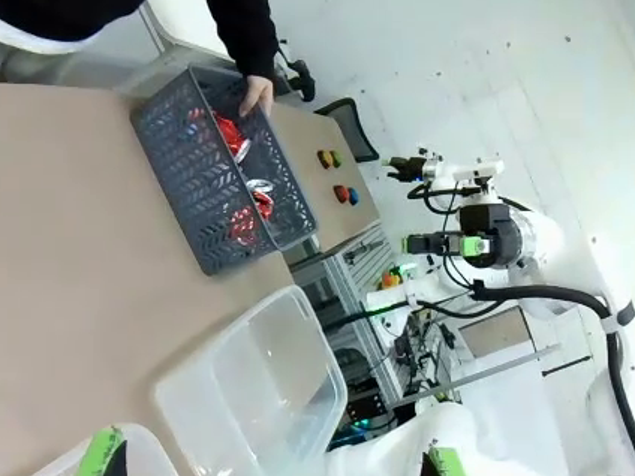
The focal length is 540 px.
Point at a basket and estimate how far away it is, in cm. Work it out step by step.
Position in the image: (202, 180)
Opposite edges: (177, 76), (263, 254)
Size in the image = sqrt((263 - 177)**2 + (254 - 76)**2) = 198 px
Physical size ~ 28.6 cm
Distance from the camera = focal length * physical size / size in the image = 540 * 28.6 / 198 = 78.0 cm
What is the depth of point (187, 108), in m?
0.723
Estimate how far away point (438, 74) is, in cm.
323.4
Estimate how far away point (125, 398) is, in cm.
58.5
